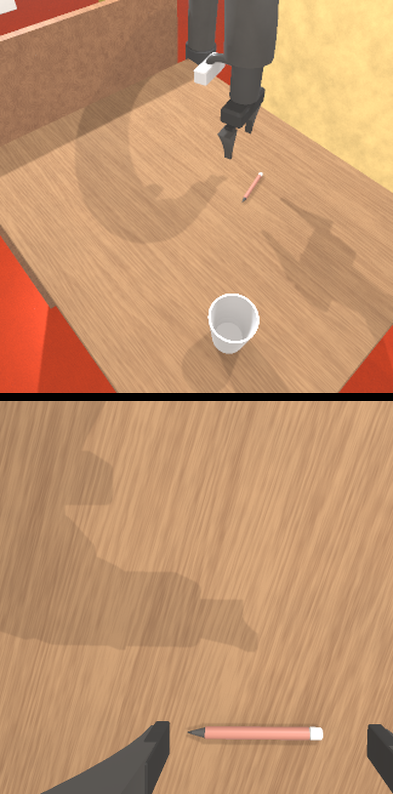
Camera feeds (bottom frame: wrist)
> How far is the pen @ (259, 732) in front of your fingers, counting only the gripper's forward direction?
3.7in
